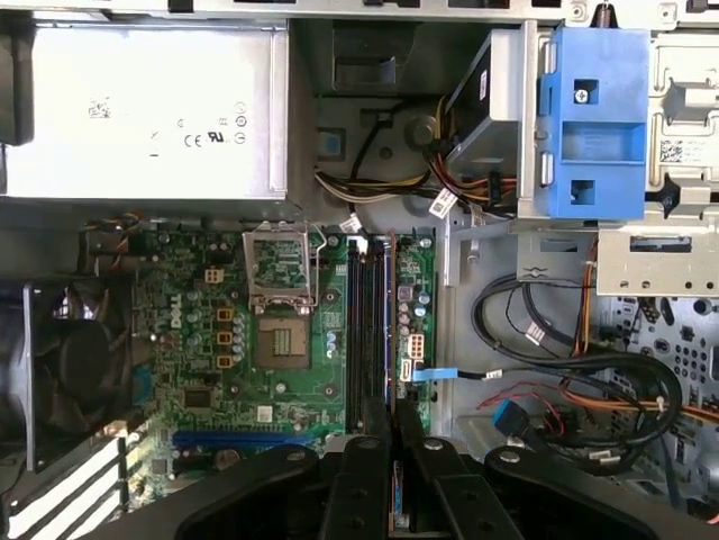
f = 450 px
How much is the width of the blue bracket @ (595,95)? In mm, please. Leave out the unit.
42
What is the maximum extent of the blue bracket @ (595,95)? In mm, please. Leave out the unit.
82
